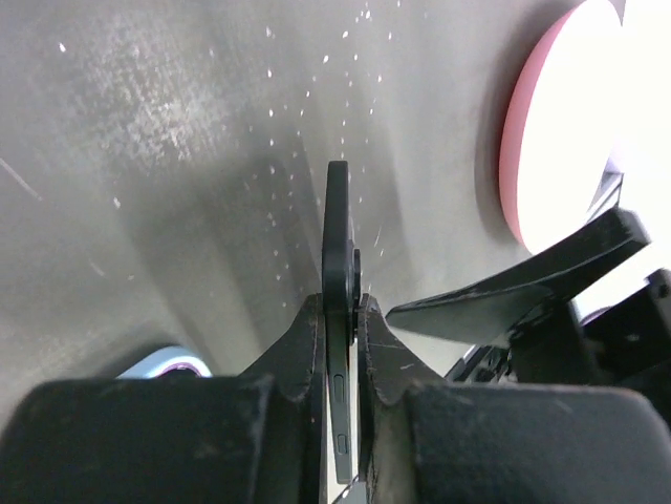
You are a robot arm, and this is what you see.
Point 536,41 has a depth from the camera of 12 inches.
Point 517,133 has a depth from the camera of 11 inches.
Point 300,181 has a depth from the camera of 8 inches.
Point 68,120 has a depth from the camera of 5 inches.
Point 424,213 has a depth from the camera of 10 inches.
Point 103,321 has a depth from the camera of 6 inches.
